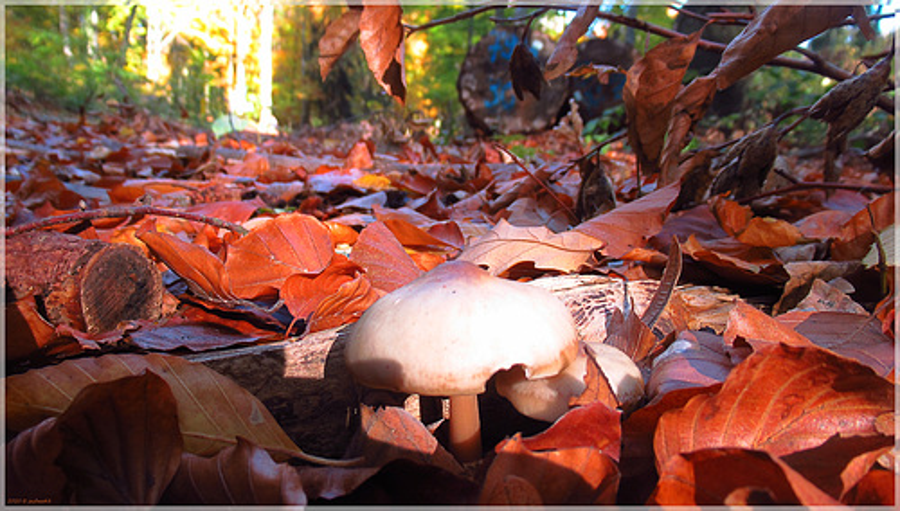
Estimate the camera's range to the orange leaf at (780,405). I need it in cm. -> ~14.8 cm
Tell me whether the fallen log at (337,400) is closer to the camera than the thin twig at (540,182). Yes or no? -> Yes
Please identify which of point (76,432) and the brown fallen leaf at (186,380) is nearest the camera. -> Point (76,432)
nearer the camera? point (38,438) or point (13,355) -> Point (38,438)
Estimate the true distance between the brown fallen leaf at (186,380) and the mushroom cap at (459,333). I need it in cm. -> ~8.0 cm
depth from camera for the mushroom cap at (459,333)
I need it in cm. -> ~14.8 cm
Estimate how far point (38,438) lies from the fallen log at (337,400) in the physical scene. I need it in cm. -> ~8.1 cm
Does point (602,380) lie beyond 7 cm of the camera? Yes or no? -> Yes
